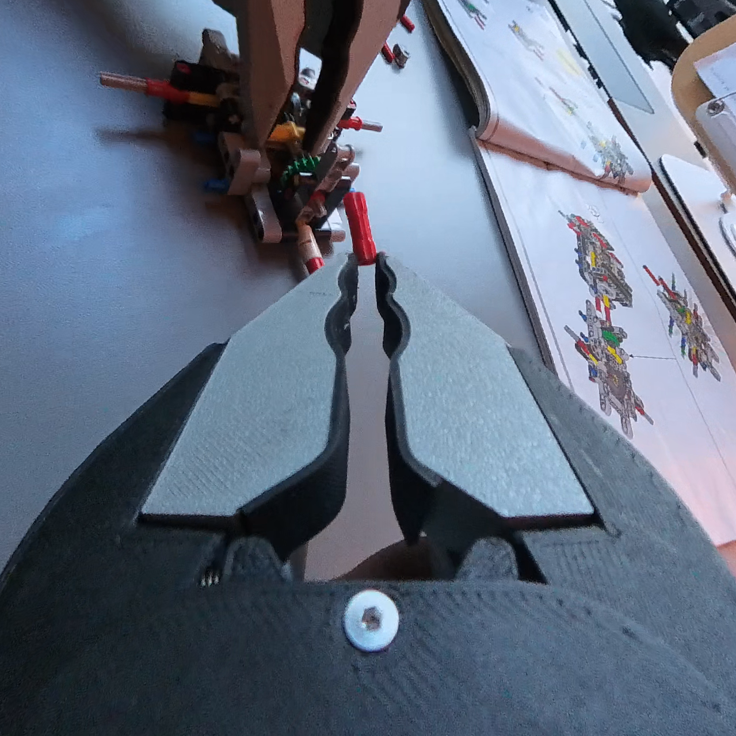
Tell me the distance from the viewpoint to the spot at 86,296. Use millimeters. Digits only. 150
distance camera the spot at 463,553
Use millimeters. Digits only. 76
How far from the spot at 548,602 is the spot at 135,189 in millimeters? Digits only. 184
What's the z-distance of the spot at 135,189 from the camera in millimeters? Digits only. 169
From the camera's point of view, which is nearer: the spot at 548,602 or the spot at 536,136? spot at 548,602
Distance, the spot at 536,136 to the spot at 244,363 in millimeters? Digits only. 308
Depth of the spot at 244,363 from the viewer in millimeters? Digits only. 91
